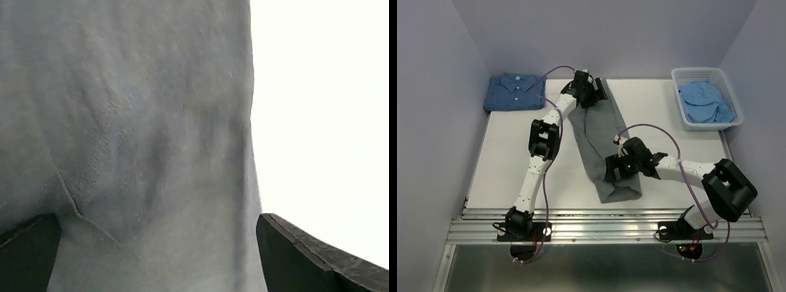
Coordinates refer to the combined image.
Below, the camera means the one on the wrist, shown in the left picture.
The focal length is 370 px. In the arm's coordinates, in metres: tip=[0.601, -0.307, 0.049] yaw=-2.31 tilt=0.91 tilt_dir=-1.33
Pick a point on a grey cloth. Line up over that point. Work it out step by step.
Grey cloth: pixel (120, 88)
Where the gripper would land: (129, 208)
Error right in the picture ~ -0.005 m
Error up in the picture ~ 0.053 m
Picture right, in the arm's axes = (cos(yaw), sin(yaw)) = (cos(-2.31), sin(-2.31)) = (-0.674, -0.739)
Picture up, in the arm's axes = (-sin(yaw), cos(yaw)) = (0.739, -0.674)
Move = error right * picture right + error up * picture up = -0.005 * (-0.674, -0.739) + 0.053 * (0.739, -0.674) = (0.043, -0.032) m
Goal = tip + move = (0.601, -0.307) + (0.043, -0.032) = (0.644, -0.339) m
Length of the move = sqrt(0.043**2 + (-0.032)**2) = 0.054 m
Lined up before moving (within 0.02 m)? 0.054 >= 0.02, so no
